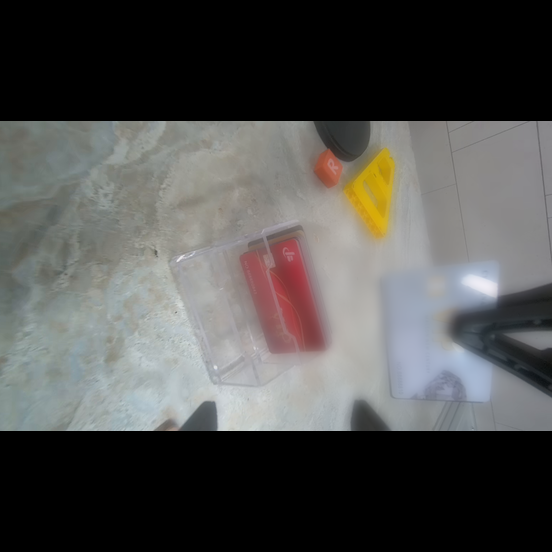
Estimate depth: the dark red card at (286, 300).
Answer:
approx. 194 mm
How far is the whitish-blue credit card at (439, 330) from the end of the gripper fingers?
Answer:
approx. 123 mm
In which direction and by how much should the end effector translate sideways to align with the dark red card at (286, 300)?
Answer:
right: 2 mm
